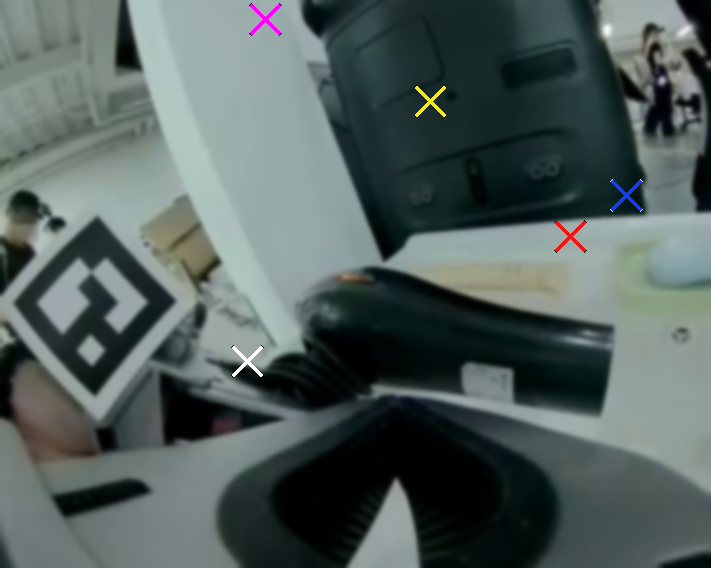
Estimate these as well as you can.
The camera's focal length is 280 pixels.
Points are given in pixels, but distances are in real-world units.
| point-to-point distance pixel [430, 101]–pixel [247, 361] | 63 centimeters. |
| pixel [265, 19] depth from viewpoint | 40 centimeters. |
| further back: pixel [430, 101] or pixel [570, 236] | Pixel [430, 101]. |
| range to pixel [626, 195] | 34 centimeters. |
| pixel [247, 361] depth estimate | 60 centimeters. |
